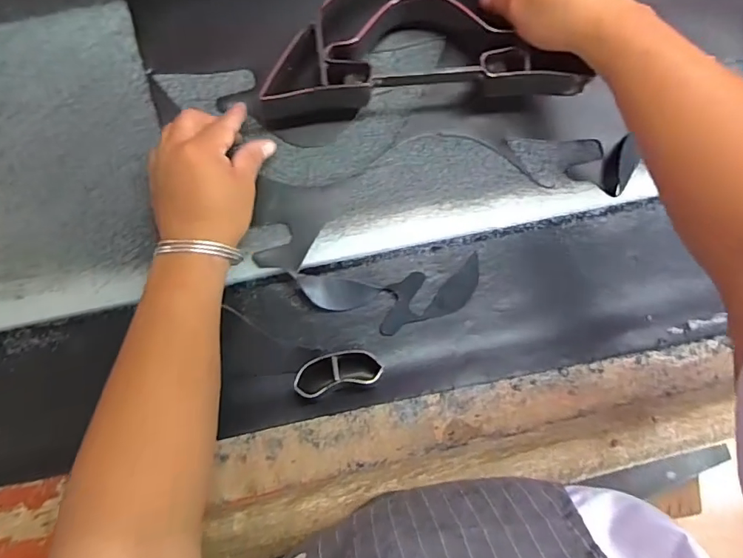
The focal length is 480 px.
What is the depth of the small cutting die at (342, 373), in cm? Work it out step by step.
Opposite edges: (293, 388), (383, 366)
Real size ~ 8.4 cm
Size in the image = sqrt((383 - 293)**2 + (388 - 366)**2) = 93 px
Depth = focal length * real size / size in the image = 480 * 8.4 / 93 = 43.4 cm
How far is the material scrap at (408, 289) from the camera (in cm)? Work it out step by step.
Opposite edges: (379, 332), (477, 254)
Real size ~ 12.2 cm
Size in the image = sqrt((477 - 379)**2 + (332 - 254)**2) = 125 px
Depth = focal length * real size / size in the image = 480 * 12.2 / 125 = 46.8 cm
